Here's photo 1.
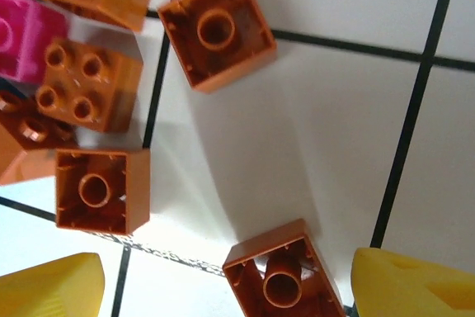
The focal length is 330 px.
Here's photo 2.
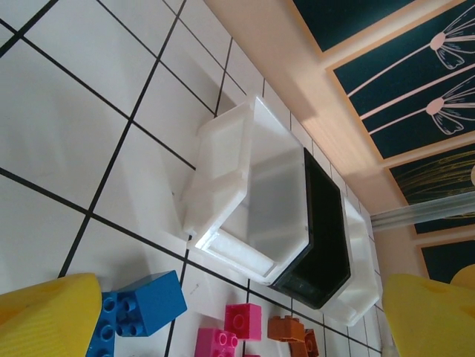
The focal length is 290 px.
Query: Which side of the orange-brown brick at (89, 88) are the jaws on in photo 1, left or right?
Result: Right
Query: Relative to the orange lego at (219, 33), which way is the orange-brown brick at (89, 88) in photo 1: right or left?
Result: Left
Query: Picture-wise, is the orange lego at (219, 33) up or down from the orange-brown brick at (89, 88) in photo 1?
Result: Up
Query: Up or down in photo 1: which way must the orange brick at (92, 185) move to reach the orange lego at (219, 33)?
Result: Up
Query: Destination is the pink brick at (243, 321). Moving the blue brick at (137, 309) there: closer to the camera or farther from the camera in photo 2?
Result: Farther
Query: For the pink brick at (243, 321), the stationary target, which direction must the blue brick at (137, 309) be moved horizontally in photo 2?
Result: Right
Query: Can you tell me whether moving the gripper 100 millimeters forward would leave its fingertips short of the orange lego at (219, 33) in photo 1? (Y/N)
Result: N
